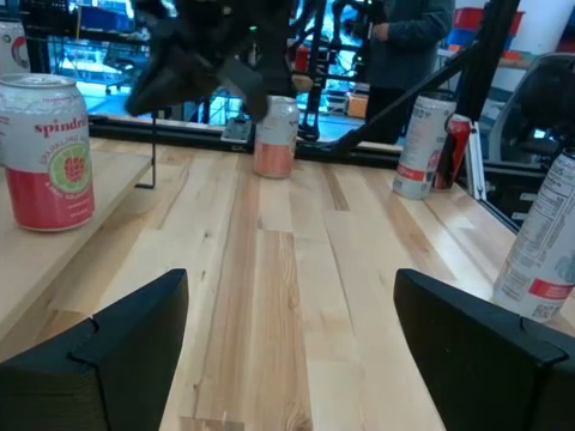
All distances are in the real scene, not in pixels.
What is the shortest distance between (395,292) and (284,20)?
0.301 m

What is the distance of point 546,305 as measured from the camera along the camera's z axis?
0.367 metres

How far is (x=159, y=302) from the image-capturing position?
80 millimetres

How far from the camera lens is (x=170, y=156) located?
2.144 ft

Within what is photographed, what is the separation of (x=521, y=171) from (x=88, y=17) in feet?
10.127

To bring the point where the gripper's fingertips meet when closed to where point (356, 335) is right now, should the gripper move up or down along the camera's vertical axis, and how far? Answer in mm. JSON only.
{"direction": "down", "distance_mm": 80}

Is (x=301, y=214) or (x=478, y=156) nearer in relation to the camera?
(x=301, y=214)

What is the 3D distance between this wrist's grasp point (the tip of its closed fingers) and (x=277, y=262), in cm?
30.0

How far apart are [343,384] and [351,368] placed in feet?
0.063

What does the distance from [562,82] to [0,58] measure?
2421 millimetres

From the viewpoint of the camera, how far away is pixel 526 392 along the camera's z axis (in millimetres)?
65

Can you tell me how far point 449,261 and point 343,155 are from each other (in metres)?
0.329

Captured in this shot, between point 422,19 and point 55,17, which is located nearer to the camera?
point 422,19

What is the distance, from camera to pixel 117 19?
2.879 m

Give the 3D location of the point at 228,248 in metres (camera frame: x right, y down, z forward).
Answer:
(-0.065, 0.036, 0.418)

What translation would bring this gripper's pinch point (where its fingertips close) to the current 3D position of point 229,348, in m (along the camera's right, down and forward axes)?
(-0.046, 0.081, 0.182)

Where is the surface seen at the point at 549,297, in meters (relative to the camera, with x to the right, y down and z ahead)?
(0.233, 0.073, 0.362)

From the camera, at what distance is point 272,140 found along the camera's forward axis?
59.5 centimetres

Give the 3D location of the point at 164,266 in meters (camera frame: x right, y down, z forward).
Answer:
(-0.121, 0.050, 0.372)

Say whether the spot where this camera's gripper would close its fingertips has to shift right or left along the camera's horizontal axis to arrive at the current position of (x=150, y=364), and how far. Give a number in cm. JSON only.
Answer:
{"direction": "left", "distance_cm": 2.9}

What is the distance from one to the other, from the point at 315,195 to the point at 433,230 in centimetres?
16.7

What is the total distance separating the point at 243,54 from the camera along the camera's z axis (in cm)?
36.3

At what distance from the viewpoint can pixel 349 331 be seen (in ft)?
1.081

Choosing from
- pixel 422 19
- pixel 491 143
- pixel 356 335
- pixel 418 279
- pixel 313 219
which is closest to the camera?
pixel 418 279

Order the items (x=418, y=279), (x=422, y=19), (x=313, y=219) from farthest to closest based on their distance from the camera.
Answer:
(x=422, y=19) > (x=313, y=219) > (x=418, y=279)

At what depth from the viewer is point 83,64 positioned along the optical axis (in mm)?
3271

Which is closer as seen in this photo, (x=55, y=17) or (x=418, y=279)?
(x=418, y=279)
